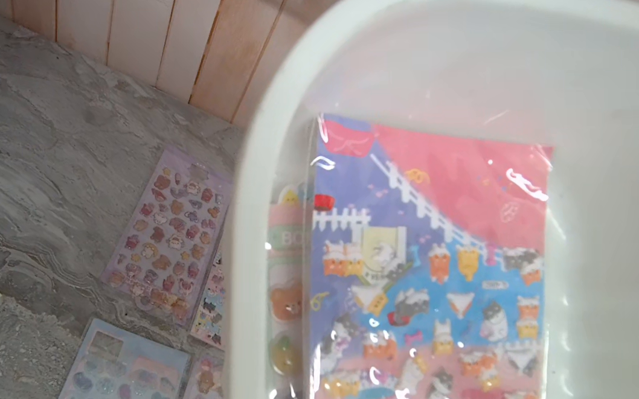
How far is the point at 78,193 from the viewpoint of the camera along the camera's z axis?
38.9 centimetres

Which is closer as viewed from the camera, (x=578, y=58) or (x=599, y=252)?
(x=578, y=58)

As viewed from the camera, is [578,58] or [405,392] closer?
[578,58]

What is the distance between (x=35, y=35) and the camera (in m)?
0.477

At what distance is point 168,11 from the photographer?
18.92 inches

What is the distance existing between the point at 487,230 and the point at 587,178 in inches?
1.37

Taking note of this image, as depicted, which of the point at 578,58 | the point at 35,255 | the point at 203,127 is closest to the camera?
the point at 578,58

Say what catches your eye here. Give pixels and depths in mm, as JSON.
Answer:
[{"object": "sleeved stickers", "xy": [428, 377], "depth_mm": 135}]

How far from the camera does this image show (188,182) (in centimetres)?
46.7

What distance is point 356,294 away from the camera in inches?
5.09

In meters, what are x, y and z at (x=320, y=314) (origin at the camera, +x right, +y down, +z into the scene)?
(-0.001, 0.034, 0.124)

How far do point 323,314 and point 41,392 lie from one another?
29.4 cm

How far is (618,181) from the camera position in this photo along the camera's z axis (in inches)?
5.70

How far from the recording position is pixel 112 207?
40.0cm

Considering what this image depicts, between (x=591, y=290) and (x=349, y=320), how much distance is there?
84mm

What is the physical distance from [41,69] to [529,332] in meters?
0.540

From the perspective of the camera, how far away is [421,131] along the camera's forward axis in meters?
0.142

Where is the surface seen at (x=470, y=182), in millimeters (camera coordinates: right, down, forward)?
(47, -4, 145)
